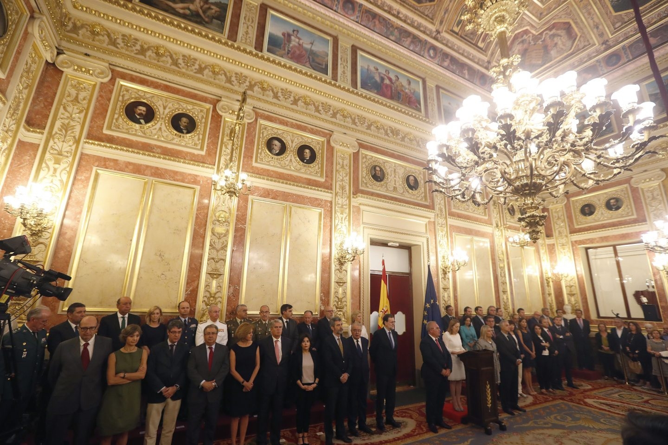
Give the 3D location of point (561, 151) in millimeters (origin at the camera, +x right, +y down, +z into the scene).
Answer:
(3074, -956, 4215)

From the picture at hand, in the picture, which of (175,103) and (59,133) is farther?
(175,103)

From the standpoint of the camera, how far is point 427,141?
872 centimetres

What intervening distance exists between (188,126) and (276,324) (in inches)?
161

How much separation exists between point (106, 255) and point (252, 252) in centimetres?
221

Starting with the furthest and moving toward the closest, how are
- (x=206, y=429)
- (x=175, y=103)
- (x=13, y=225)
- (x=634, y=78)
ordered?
(x=634, y=78) → (x=175, y=103) → (x=13, y=225) → (x=206, y=429)

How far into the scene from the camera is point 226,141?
6.06 m

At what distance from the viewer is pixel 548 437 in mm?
4293

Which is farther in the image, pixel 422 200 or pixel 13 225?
pixel 422 200

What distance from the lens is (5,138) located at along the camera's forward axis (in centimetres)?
418

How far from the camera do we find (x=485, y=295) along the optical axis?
334 inches

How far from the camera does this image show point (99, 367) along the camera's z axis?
10.2ft

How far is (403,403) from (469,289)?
12.2ft

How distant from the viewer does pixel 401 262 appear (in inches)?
312

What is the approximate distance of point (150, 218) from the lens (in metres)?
5.19

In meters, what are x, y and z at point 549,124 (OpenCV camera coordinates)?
(2.74, -1.25, 3.97)

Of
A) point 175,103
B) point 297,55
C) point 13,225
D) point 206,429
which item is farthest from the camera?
point 297,55

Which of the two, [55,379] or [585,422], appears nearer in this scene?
[55,379]

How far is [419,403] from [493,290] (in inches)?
170

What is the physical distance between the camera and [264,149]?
21.0 ft

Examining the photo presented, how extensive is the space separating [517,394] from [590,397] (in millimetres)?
2015

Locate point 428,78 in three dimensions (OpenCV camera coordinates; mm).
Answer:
(2700, -4133, 8922)

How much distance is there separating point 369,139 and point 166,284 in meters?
5.42
